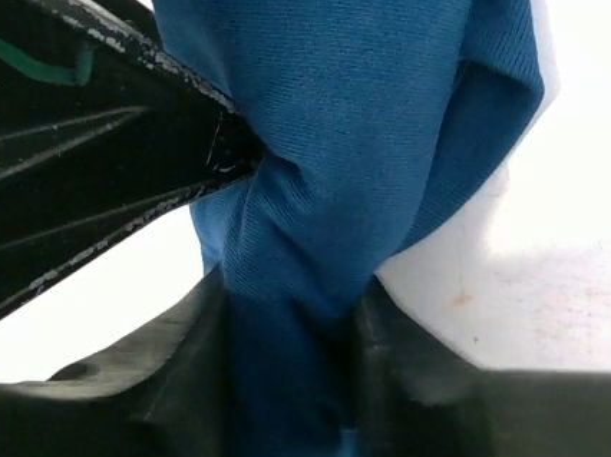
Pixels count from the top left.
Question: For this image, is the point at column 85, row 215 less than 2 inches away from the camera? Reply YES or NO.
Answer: NO

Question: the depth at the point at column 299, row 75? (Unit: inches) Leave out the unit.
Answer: 3.8

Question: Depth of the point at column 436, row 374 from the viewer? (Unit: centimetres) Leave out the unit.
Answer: 7.5

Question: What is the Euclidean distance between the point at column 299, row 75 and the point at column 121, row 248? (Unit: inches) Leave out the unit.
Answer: 6.1

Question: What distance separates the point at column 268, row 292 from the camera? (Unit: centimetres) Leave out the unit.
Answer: 11.4

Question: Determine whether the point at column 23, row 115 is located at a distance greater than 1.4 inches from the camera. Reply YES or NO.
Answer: YES

